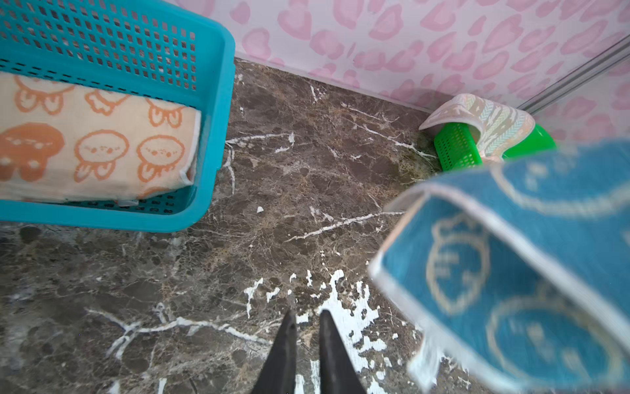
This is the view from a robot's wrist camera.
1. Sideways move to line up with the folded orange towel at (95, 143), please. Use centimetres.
left: 23.1
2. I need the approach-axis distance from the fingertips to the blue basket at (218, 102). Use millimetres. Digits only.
197
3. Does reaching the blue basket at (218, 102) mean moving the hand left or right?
left
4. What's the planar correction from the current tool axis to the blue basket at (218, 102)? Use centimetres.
left: 9.2 / up: 6.6
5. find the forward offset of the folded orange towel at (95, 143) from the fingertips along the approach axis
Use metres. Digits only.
0.185
